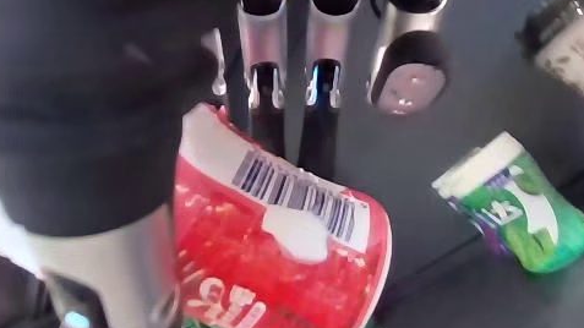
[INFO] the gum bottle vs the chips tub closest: chips tub
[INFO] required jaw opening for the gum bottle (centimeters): 6
